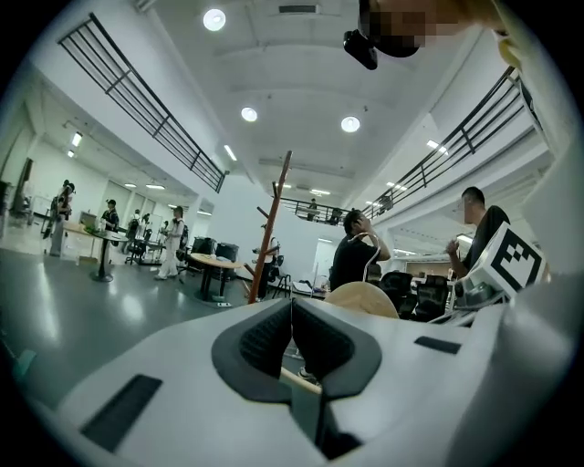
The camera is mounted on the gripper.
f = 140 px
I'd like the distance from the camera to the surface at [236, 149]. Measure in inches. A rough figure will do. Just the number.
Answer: 231
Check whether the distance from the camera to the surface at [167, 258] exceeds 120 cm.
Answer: yes
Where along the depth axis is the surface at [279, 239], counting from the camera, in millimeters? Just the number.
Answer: 4561
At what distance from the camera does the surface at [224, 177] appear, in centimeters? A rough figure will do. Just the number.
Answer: 518
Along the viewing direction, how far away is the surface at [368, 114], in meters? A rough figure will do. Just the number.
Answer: 3.26
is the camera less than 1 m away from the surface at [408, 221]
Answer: no
